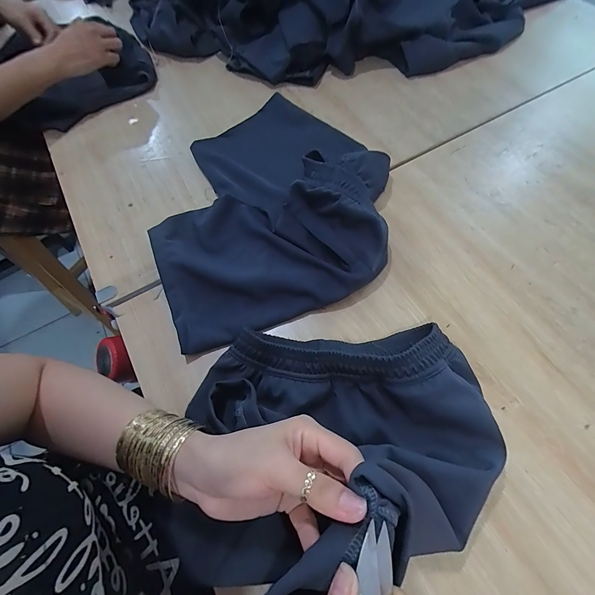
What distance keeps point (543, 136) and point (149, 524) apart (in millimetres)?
792

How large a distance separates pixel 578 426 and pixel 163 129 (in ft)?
2.555

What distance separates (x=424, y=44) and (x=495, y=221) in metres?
0.381

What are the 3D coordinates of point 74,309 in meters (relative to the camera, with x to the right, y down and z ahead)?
(-0.863, 0.048, 1.253)

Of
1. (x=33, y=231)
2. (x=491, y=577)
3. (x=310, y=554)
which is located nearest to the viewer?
(x=310, y=554)

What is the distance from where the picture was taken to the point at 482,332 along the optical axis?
16.02 inches

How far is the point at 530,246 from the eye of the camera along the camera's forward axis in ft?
1.498

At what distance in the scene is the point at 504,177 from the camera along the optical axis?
51.7 centimetres

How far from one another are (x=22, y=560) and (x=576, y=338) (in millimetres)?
542

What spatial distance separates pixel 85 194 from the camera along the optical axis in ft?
1.840

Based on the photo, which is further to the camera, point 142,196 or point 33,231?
point 33,231

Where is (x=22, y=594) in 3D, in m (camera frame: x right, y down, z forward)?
(-0.136, 0.148, 0.160)

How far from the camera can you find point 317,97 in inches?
25.08

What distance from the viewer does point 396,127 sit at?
0.576m

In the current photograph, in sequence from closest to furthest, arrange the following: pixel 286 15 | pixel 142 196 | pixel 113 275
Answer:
pixel 113 275 < pixel 142 196 < pixel 286 15

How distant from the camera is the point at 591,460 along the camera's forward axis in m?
0.337

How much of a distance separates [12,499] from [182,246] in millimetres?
341

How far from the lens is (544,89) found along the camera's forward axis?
2.005ft

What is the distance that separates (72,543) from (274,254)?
0.347 m

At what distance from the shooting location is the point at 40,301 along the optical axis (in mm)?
1410

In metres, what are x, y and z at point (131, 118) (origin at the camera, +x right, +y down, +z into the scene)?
(-0.326, -0.352, 0.634)

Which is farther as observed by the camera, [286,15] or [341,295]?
[286,15]

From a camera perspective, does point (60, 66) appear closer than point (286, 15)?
Yes
